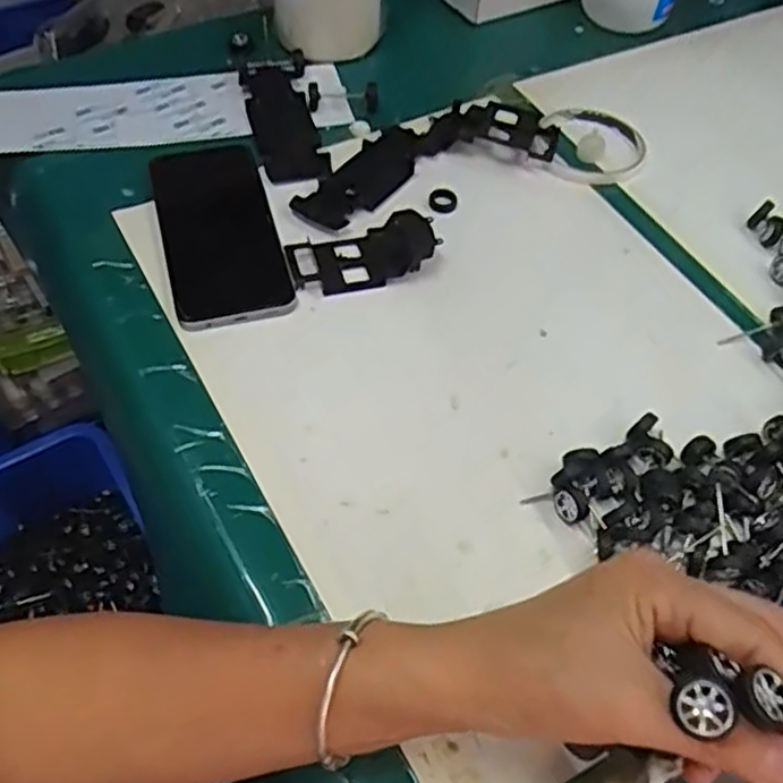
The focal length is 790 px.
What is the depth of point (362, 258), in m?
0.51
